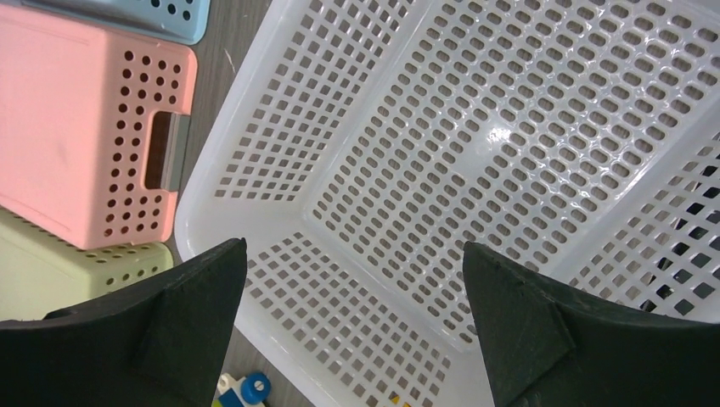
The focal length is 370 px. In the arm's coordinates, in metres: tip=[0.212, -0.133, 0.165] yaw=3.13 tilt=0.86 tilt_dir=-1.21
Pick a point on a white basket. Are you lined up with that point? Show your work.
White basket: at (433, 125)
Going straight down, the gripper lands at: (431, 213)
Offset right in the picture ≈ 0.001 m
Offset up in the picture ≈ 0.068 m
Picture right, in the arm's axes = (cos(yaw), sin(yaw)) = (cos(3.13), sin(3.13)) = (-1.000, 0.012)
Picture up, in the arm's axes = (-sin(yaw), cos(yaw)) = (-0.012, -1.000)
Move = offset right × picture right + offset up × picture up = 0.001 × (-1.000, 0.012) + 0.068 × (-0.012, -1.000) = (-0.002, -0.068) m
Target = tip + move = (0.212, -0.133) + (-0.002, -0.068) = (0.210, -0.201) m
Length of the move = √((-0.002)² + (-0.068)²) = 0.068 m
Lined up (within 0.02 m)? 0.068 ≥ 0.02, so no
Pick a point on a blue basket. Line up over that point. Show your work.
Blue basket: at (171, 20)
Going straight down, the gripper lands at: (431, 213)
Offset right in the picture ≈ -0.228 m
Offset up in the picture ≈ 0.168 m
Picture right, in the arm's axes = (cos(yaw), sin(yaw)) = (cos(3.13), sin(3.13)) = (-1.000, 0.012)
Picture up, in the arm's axes = (-sin(yaw), cos(yaw)) = (-0.012, -1.000)
Move = offset right × picture right + offset up × picture up = -0.228 × (-1.000, 0.012) + 0.168 × (-0.012, -1.000) = (0.226, -0.171) m
Target = tip + move = (0.212, -0.133) + (0.226, -0.171) = (0.438, -0.304) m
Length of the move = √(0.226² + (-0.171)²) = 0.283 m
Already lined up (within 0.02 m)? 0.283 ≥ 0.02, so no
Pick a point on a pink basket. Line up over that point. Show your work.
Pink basket: at (98, 82)
Going straight down, the gripper lands at: (431, 213)
Offset right in the picture ≈ -0.253 m
Offset up in the picture ≈ 0.105 m
Picture right, in the arm's axes = (cos(yaw), sin(yaw)) = (cos(3.13), sin(3.13)) = (-1.000, 0.012)
Picture up, in the arm's axes = (-sin(yaw), cos(yaw)) = (-0.012, -1.000)
Move = offset right × picture right + offset up × picture up = -0.253 × (-1.000, 0.012) + 0.105 × (-0.012, -1.000) = (0.252, -0.108) m
Target = tip + move = (0.212, -0.133) + (0.252, -0.108) = (0.464, -0.241) m
Length of the move = √(0.252² + (-0.108)²) = 0.274 m
Already lined up (within 0.02 m)? 0.274 ≥ 0.02, so no
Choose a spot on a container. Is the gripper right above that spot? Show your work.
Container: at (56, 275)
Going straight down, the gripper lands at: (431, 213)
Offset right in the picture ≈ -0.336 m
Offset up in the picture ≈ -0.064 m
Picture right, in the arm's axes = (cos(yaw), sin(yaw)) = (cos(3.13), sin(3.13)) = (-1.000, 0.012)
Picture up, in the arm's axes = (-sin(yaw), cos(yaw)) = (-0.012, -1.000)
Move = offset right × picture right + offset up × picture up = -0.336 × (-1.000, 0.012) + (-0.064) × (-0.012, -1.000) = (0.337, 0.060) m
Target = tip + move = (0.212, -0.133) + (0.337, 0.060) = (0.549, -0.073) m
Length of the move = √(0.337² + 0.060²) = 0.342 m
Lined up (within 0.02 m)? 0.342 ≥ 0.02, so no
